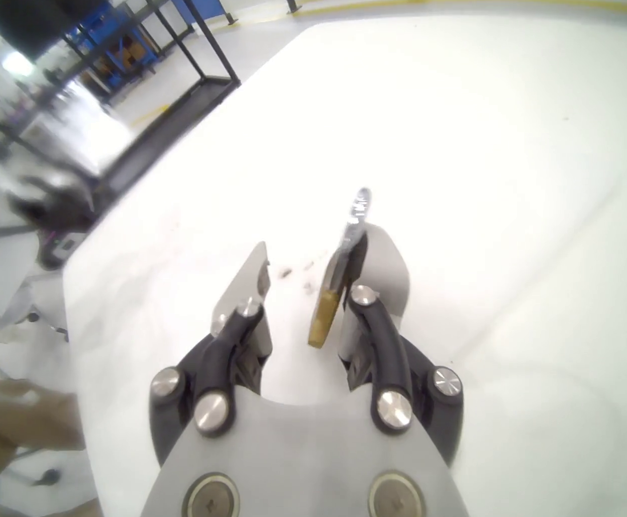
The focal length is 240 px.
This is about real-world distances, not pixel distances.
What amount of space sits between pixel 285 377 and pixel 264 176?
0.192 meters

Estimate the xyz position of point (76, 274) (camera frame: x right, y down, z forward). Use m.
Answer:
(-0.315, 0.021, 0.300)

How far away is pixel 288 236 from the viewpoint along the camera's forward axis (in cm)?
20.0

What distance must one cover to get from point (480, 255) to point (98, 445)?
0.310m

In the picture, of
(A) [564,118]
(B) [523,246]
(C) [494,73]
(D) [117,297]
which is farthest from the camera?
(D) [117,297]

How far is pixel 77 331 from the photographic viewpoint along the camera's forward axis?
248mm

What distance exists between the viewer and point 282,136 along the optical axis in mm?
272

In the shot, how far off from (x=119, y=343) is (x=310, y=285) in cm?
19.1

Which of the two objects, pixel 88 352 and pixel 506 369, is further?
pixel 88 352

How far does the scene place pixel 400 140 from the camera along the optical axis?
0.206 meters

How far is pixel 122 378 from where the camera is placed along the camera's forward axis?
0.644 feet

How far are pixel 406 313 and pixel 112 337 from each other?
0.863ft

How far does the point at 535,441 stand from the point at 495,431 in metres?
0.017

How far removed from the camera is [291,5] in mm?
2049

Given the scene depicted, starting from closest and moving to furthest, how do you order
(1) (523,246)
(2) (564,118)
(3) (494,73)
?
(1) (523,246), (2) (564,118), (3) (494,73)

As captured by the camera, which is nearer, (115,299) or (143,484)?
(143,484)

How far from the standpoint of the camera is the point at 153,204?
0.304 m

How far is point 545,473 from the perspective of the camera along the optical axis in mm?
95

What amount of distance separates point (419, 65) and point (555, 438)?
12.73 inches

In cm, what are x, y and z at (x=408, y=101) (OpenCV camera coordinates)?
(9.2, -15.2, 22.4)

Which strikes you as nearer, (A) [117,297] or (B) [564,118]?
(B) [564,118]

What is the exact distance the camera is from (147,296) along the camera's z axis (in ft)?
0.751

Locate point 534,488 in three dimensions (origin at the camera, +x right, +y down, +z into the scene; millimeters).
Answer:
(94, 98, 94)
